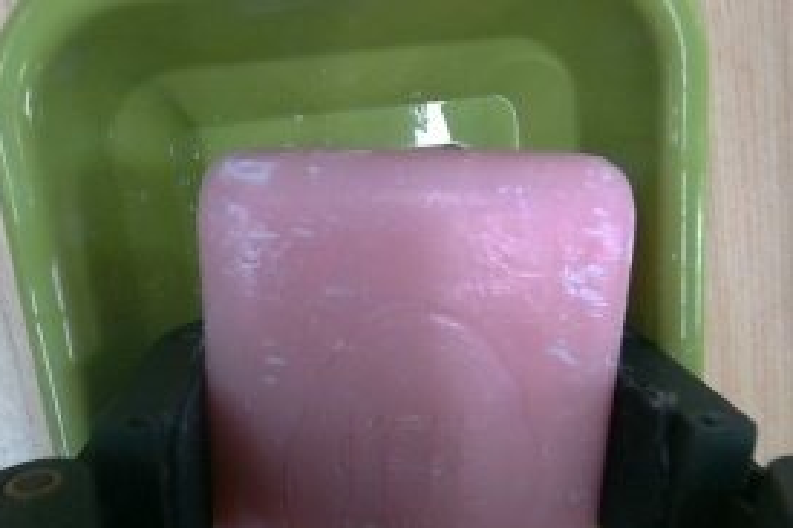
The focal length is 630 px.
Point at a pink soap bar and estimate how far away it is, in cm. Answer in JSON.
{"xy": [416, 269], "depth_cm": 6.4}
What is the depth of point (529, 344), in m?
0.068
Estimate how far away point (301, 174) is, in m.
0.064
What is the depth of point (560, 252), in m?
0.065
